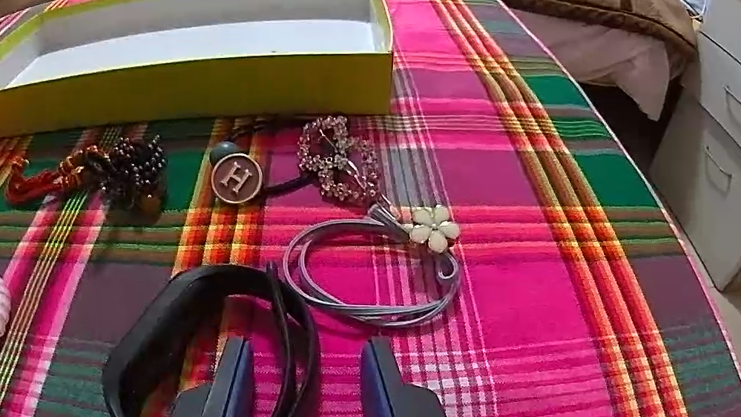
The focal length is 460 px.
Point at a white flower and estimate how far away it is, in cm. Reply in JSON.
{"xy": [432, 225], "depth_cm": 14.3}
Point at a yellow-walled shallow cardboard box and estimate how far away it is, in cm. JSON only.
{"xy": [304, 41], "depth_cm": 27.5}
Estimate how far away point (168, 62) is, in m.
0.194
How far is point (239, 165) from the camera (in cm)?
17.5
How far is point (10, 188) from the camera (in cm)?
18.7
